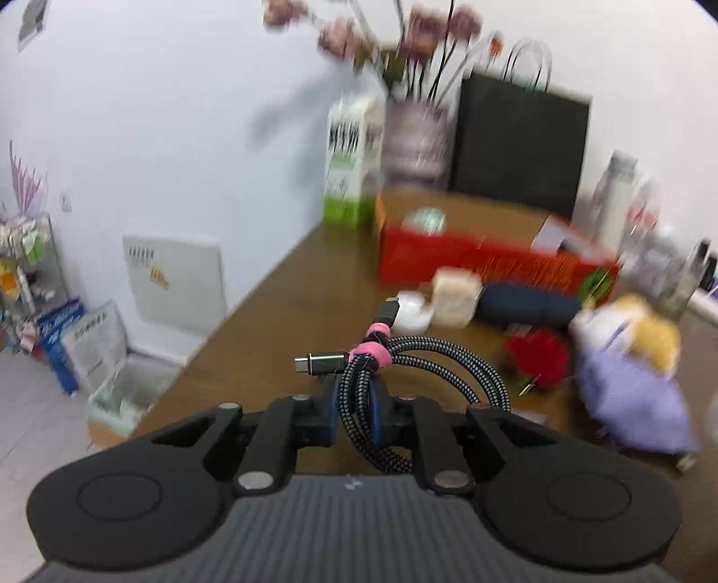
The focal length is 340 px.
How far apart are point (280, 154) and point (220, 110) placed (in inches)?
8.41

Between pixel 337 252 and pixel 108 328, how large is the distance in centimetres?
115.3

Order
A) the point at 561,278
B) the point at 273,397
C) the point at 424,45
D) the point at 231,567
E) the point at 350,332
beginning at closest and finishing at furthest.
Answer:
the point at 231,567
the point at 273,397
the point at 350,332
the point at 561,278
the point at 424,45

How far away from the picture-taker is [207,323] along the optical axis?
1019 millimetres

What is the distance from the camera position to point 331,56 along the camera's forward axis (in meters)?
0.42

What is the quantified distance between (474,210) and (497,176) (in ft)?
0.33

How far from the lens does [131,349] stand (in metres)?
1.20

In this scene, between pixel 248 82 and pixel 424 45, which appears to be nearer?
pixel 424 45

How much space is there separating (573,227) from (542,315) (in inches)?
20.66

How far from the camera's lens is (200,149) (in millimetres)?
759

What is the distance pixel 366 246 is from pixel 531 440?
1.412 ft

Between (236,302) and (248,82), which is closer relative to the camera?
(248,82)

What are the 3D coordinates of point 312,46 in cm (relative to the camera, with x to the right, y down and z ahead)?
(-9.9, -57.9, 59.7)

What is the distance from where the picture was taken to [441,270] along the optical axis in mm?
366

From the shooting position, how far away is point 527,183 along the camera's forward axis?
0.56m

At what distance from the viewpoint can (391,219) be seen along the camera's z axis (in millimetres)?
563

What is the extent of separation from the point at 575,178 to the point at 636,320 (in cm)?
39.4

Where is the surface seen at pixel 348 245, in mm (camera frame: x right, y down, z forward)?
(-10, -82, 487)

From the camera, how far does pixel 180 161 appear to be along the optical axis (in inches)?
30.88

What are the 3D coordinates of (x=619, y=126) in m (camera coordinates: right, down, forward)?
(0.616, -0.410, 0.521)

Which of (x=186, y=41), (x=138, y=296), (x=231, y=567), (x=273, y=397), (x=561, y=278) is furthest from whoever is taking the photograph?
(x=138, y=296)

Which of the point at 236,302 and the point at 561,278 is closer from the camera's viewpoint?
the point at 561,278

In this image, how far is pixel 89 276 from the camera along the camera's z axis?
1.07 metres
